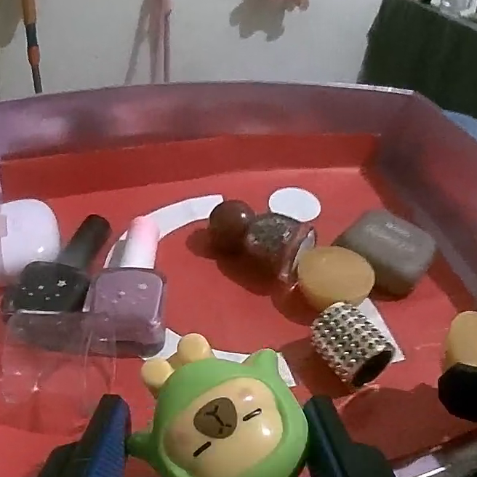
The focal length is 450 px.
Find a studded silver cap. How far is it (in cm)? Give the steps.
Location: (350, 348)
Opposite edges: (327, 366), (373, 321)
Span in pixels = √((373 − 327)² + (366 − 321)²) = 64 px
True span ≈ 2.6 cm
Depth = focal length × true span ÷ span in pixels = 450 × 2.6 ÷ 64 = 18.3 cm
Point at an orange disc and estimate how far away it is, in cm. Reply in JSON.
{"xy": [336, 279], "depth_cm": 20.4}
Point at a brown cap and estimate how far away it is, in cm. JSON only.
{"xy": [231, 225], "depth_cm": 22.6}
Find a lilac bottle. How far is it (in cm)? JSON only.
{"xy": [126, 294], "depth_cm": 18.6}
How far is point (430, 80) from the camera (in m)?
1.165
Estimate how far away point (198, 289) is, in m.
0.219
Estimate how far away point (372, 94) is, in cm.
26.5
